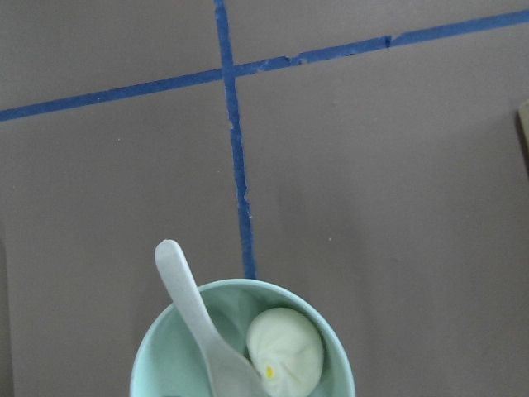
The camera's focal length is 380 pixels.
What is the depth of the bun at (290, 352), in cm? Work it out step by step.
Physical span: about 5.0 cm
Opposite edges: (248, 352), (324, 352)
Span in pixels = 324 - 248 = 76 px
Distance from the camera = focal length * physical span / span in pixels = 380 * 5.0 / 76 = 25.0 cm
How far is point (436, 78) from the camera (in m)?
0.29
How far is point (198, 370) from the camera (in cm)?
27.4
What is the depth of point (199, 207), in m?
0.31
